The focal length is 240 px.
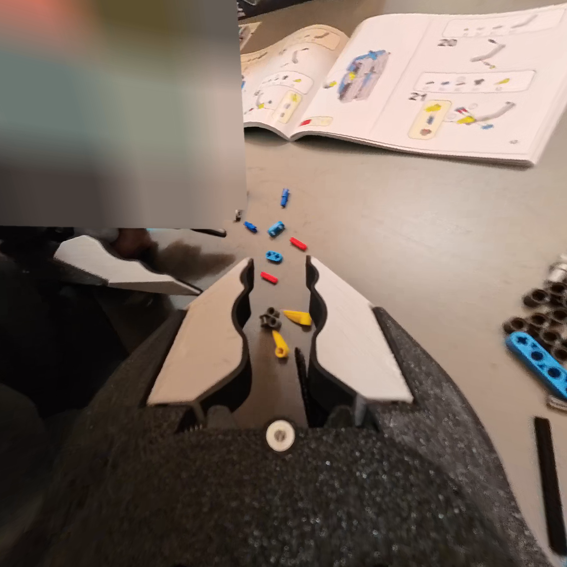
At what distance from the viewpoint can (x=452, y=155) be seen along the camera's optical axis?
0.530 feet

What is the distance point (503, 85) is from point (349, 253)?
0.502 ft

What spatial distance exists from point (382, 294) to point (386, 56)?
20.7cm

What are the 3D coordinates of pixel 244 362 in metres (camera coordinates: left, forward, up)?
(0.012, 0.072, -0.024)

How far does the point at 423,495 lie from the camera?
43 mm

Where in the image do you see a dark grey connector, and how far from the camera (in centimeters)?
[270,317], 17.4 centimeters

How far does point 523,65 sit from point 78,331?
42.8 cm

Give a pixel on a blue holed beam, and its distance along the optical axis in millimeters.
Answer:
(540, 362), 107 millimeters

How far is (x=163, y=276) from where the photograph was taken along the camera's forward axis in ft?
0.589

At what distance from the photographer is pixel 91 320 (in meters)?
0.254

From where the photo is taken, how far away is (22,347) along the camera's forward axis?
0.687 ft

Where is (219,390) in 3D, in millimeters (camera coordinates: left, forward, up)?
(18, 66, -30)

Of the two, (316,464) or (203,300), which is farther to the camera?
(203,300)

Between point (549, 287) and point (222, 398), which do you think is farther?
point (549, 287)

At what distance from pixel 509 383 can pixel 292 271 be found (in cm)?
13.8

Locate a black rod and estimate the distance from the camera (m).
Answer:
(549,481), 0.098 m

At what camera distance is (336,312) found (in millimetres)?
91

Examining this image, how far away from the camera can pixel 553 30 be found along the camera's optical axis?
0.525 feet

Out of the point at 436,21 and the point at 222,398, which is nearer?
the point at 222,398

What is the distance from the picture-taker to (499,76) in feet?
0.542
